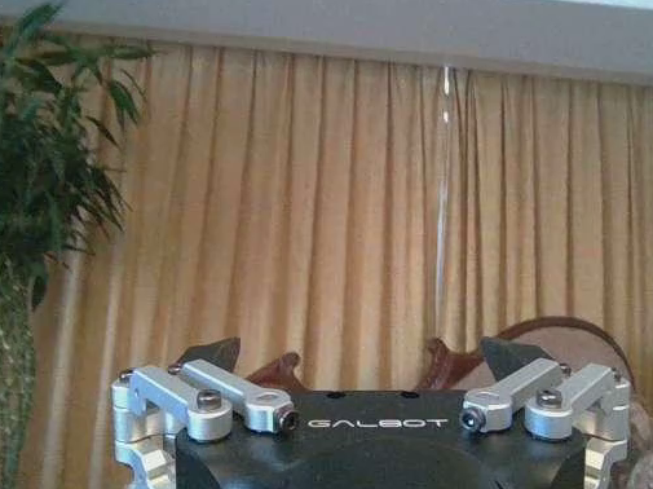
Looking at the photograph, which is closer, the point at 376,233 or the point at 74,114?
the point at 74,114

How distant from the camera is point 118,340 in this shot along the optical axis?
2.36 meters

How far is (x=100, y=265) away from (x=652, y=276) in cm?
275.4

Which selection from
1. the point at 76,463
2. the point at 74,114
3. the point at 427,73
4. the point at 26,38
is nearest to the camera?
the point at 26,38

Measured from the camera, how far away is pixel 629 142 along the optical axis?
2681 millimetres

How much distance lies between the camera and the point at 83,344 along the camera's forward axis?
92.27 inches

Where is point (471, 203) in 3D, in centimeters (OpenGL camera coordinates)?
(73.6, 20.8, -256.2)

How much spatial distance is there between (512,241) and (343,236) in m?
0.87

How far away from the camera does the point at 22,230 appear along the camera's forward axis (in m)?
1.70

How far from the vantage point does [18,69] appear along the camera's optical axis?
1801mm

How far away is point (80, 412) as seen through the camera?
90.99 inches

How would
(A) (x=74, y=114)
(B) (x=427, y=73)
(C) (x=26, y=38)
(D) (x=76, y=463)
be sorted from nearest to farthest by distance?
1. (C) (x=26, y=38)
2. (A) (x=74, y=114)
3. (D) (x=76, y=463)
4. (B) (x=427, y=73)

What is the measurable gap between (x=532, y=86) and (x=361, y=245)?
1.28 m

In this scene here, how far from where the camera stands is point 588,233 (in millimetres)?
2607

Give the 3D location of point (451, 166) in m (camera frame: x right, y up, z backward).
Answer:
(0.641, 0.400, -2.571)

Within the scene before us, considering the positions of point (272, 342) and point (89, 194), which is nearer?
point (89, 194)

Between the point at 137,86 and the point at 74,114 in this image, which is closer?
the point at 74,114

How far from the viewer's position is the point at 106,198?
1.96 meters

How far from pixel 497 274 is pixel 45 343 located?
215.5cm

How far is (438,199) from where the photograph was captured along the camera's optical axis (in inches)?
99.77

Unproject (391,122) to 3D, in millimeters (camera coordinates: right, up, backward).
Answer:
(331, 624, -2572)

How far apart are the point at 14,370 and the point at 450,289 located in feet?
6.02

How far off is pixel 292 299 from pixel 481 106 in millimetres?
1401
